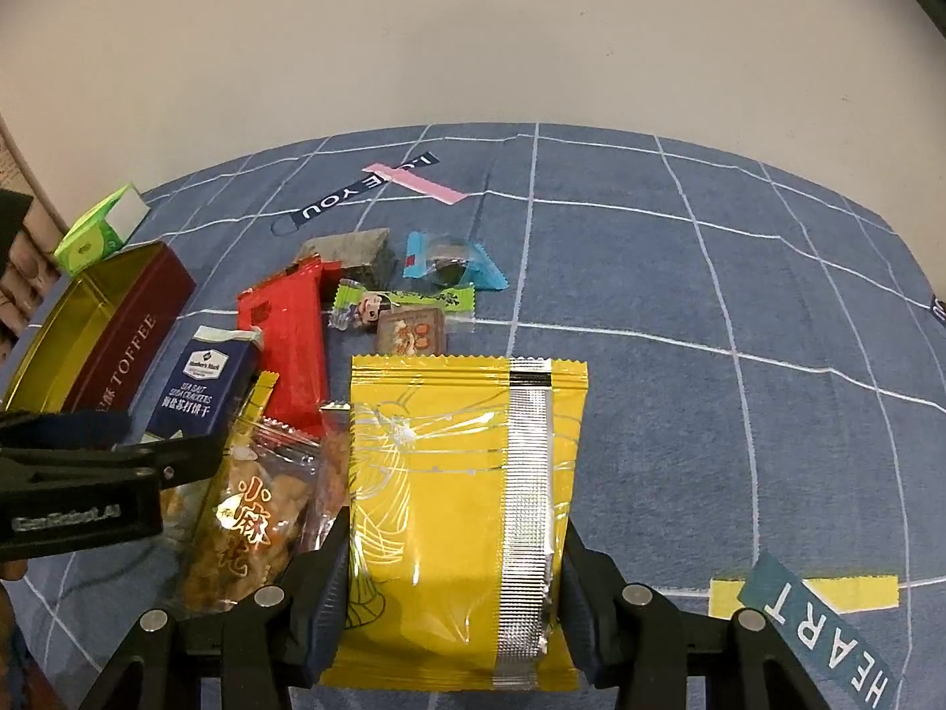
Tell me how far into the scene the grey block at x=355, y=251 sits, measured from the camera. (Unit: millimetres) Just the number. 223
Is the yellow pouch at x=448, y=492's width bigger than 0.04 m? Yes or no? yes
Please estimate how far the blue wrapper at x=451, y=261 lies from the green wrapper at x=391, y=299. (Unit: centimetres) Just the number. 3.9
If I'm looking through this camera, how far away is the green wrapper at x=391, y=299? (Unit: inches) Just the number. 8.3
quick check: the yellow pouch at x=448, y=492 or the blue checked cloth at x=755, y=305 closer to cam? yellow pouch
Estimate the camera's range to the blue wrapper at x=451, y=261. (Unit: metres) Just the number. 0.214
